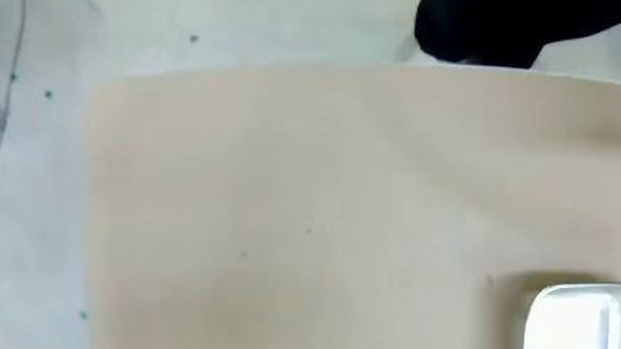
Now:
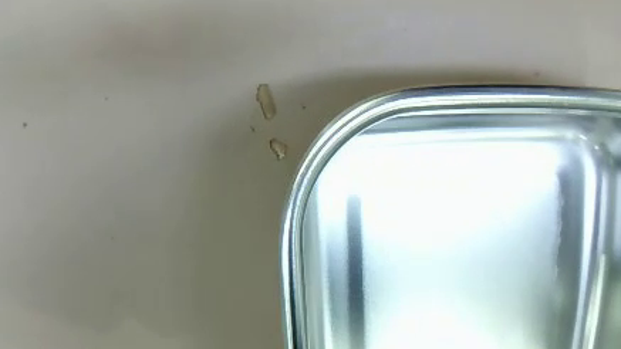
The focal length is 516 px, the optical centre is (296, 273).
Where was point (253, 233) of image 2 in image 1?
[477, 331]
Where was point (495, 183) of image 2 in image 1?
[564, 321]
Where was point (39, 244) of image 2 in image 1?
[395, 322]
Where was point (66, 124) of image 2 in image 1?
[417, 277]
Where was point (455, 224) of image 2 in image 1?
[548, 335]
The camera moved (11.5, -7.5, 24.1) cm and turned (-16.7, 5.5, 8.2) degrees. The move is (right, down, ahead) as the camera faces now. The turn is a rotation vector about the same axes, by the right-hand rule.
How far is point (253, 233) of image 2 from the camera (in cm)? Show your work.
In image 1: (477, 331)
Lens distortion: too large to triangulate
Estimated depth ≈ 15.4 cm
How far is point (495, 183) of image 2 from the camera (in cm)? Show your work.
In image 1: (564, 321)
Lens distortion: too large to triangulate
Estimated depth ≈ 15.2 cm
